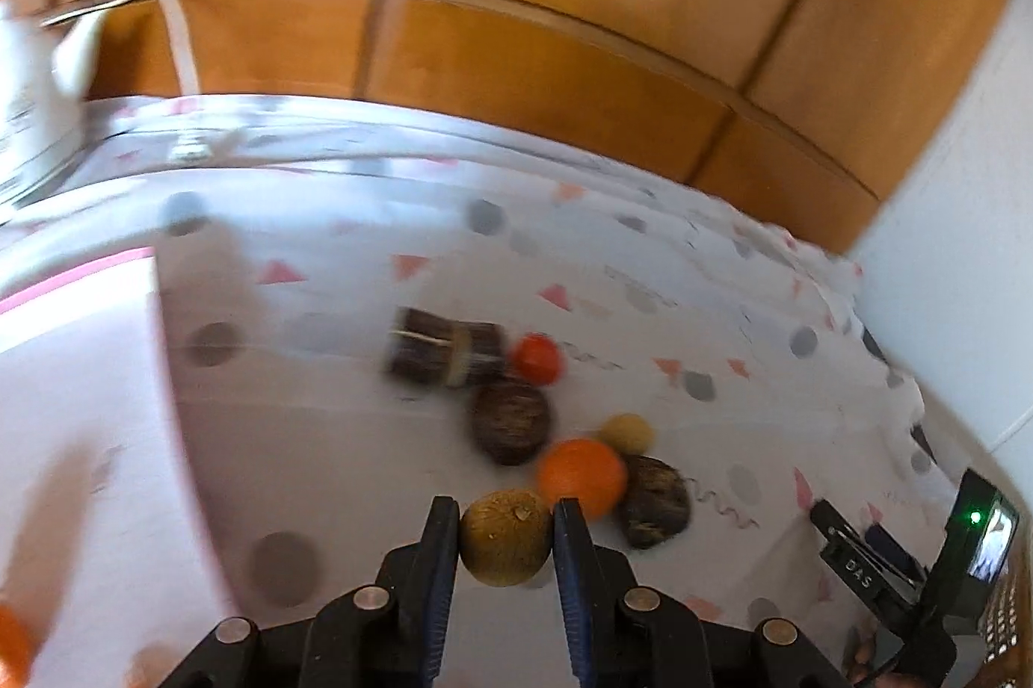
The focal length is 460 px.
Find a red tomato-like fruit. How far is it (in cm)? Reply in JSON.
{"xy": [536, 355], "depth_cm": 24.8}
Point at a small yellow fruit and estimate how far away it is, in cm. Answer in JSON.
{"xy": [627, 432], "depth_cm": 23.9}
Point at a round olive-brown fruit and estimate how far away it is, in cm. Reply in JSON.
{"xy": [507, 535], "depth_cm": 10.9}
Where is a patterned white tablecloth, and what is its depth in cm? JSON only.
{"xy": [656, 334], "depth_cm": 33.2}
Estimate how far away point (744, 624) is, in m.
0.202
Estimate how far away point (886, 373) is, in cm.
35.3
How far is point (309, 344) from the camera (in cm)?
22.4
